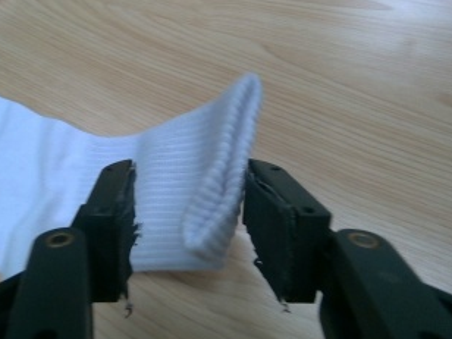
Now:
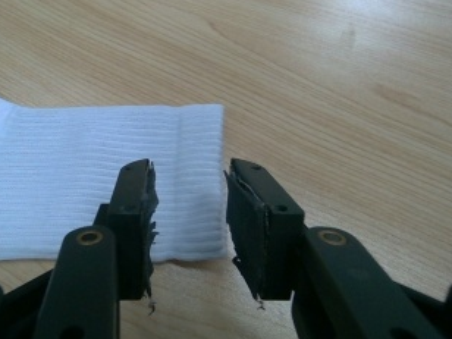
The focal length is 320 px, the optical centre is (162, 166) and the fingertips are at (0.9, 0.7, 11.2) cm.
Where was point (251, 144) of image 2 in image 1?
[315, 160]
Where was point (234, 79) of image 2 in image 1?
[292, 99]
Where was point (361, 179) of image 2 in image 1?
[433, 190]
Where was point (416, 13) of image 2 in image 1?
out of view
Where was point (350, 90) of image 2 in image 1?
[413, 101]
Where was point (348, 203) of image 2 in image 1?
[420, 214]
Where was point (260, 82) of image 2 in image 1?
[319, 100]
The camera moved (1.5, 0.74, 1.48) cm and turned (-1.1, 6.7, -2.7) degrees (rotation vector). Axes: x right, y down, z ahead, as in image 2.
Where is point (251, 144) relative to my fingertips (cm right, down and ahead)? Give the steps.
Match in image 1: (315, 160)
Lens distortion: small
With the camera's turn undone = (315, 160) rotated by (1.1, -6.7, 2.7) degrees = (272, 160)
Shift in x = 272 − 251 = 21 px
Pixels from centre = 272 − 162 = 110 px
Depth = (focal length × move right − pixels from centre × move ahead) / shift = (320 × 1.5 − 110 × 1.48) / 21 = (480 − 162.8) / 21 = 317.2 / 21 = 15.1 cm
Right of the camera = (x − centre x) × depth / focal length = (251 − 162) × 15.1 / 320 = 4.2 cm
Down from the camera = (y − centre y) × depth / focal length = (144 − 166) × 15.1 / 320 = -1.0 cm
Offset = (right, down, depth) − fingertips = (4.2, -1.0, 15.1) − (0.9, 0.7, 11.2) = (3.3, -1.7, 3.9) cm
Between the fingers? no
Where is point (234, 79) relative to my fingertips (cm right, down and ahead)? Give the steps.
Match in image 1: (292, 99)
Lens distortion: small
With the camera's turn undone = (292, 99) rotated by (1.1, -6.7, 2.7) degrees = (254, 100)
Shift in y = 100 − 79 = 21 px
Pixels from centre = 100 − 166 = -66 px
Depth = (focal length × move down − pixels from centre × move ahead) / shift = (320 × 0.74 − (-66) × 1.48) / 21 = (236.8 − (-97.68)) / 21 = 334.48 / 21 = 15.9 cm
Right of the camera = (x − centre x) × depth / focal length = (234 − 162) × 15.9 / 320 = 3.6 cm
Down from the camera = (y − centre y) × depth / focal length = (79 − 166) × 15.9 / 320 = -4.3 cm
Offset = (right, down, depth) − fingertips = (3.6, -4.3, 15.9) − (0.9, 0.7, 11.2) = (2.7, -5.0, 4.7) cm
Between the fingers? no
